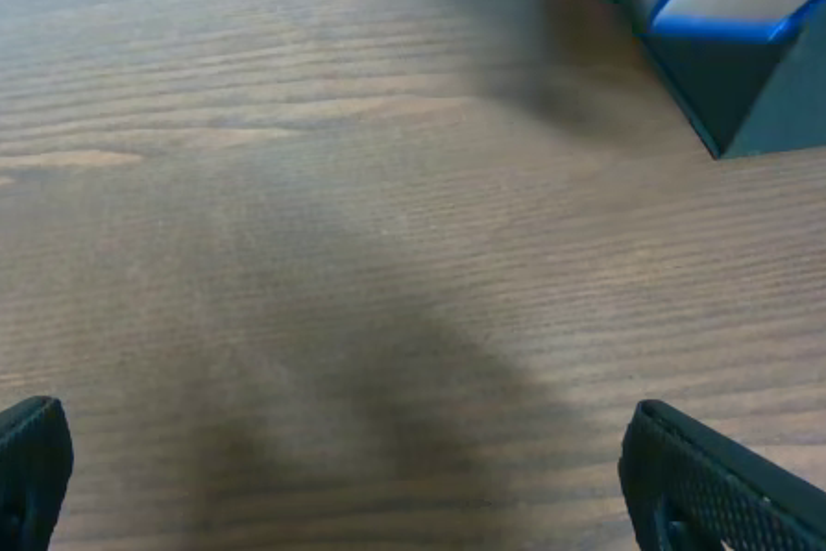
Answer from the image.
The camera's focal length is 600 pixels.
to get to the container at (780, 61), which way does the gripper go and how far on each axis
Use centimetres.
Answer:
right: 16.2 cm; up: 2.8 cm; forward: 15.1 cm
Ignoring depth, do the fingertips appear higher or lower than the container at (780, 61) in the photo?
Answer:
lower
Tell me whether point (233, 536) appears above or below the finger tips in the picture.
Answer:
below
